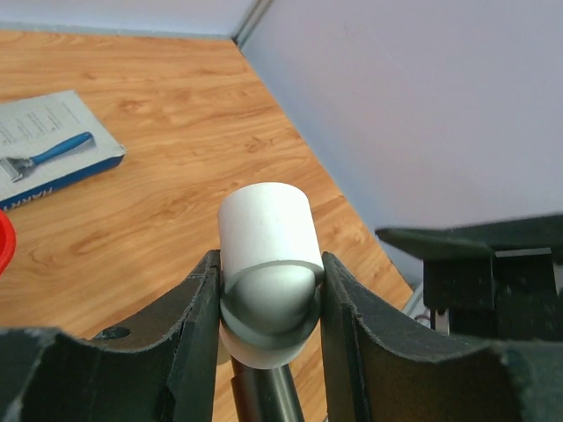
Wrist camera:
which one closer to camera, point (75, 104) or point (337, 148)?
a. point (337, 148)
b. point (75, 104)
b. point (75, 104)
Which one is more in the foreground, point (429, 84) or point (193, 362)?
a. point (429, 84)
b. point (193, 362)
b. point (193, 362)
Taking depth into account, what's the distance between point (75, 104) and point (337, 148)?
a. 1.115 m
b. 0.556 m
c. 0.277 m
b. 0.556 m
